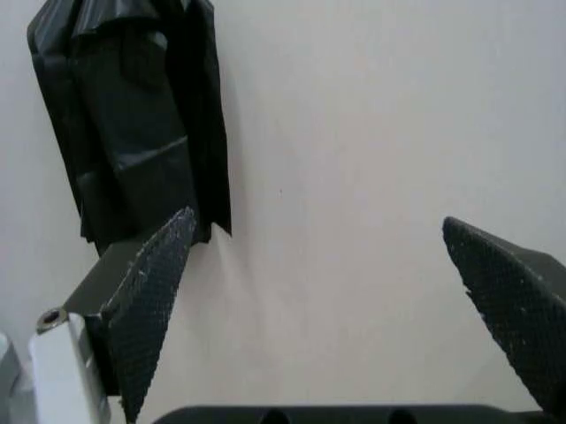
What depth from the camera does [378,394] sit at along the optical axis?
57.0cm

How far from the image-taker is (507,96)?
44.0cm

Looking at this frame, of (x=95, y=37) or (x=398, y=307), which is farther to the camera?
(x=398, y=307)

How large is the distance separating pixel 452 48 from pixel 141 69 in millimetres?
455

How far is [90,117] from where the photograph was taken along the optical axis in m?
0.41

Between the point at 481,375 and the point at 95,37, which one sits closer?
the point at 95,37

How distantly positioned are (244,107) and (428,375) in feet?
1.69

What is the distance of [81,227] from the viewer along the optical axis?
18.92 inches

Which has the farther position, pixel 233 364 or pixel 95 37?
pixel 233 364

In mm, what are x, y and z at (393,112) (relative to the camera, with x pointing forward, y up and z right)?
(452, 120, 182)

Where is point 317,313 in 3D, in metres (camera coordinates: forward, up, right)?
(0.536, -0.140, 0.073)

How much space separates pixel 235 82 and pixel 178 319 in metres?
0.35

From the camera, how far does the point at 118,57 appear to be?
391 millimetres

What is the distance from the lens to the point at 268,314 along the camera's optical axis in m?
0.54

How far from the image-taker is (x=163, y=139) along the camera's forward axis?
0.43m

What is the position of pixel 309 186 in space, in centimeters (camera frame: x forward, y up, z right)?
(48.4, 3.4, 5.2)

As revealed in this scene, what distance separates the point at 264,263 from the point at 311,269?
3.34 inches

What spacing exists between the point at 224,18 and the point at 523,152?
0.50m

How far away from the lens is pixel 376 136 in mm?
461

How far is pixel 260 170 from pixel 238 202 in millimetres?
59

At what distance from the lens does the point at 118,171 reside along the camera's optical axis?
40.8cm
